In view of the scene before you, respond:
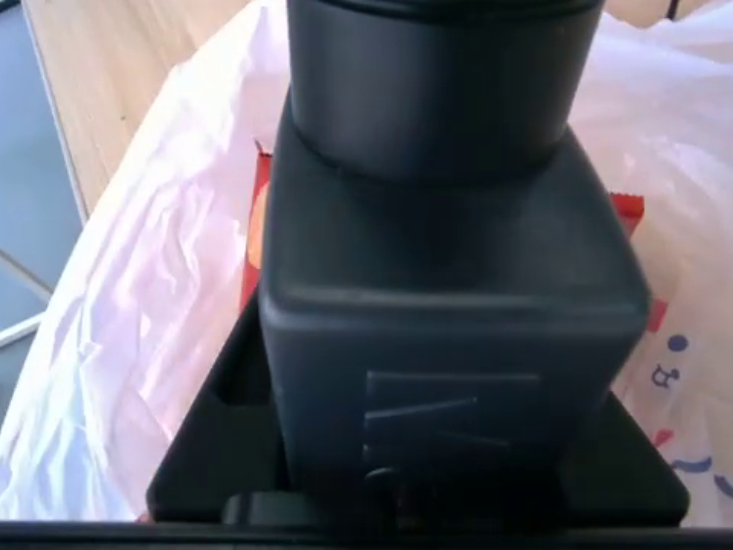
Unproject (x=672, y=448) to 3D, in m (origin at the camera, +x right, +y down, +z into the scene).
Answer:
(0.100, 0.057, 0.165)

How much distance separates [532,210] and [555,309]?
0.013m

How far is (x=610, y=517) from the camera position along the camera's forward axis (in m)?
0.069

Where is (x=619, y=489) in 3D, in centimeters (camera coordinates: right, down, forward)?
(3.6, 3.0, 7.1)

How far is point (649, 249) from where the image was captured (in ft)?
0.649

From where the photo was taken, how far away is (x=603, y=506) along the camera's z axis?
0.228 ft

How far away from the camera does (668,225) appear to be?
0.197m

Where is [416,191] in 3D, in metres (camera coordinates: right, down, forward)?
(0.006, -0.010, 0.059)

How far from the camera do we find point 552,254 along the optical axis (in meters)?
0.054

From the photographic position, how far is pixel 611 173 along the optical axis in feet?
0.673

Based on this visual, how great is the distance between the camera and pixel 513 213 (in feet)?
0.189

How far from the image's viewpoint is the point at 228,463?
0.228 feet

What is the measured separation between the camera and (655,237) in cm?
19.8
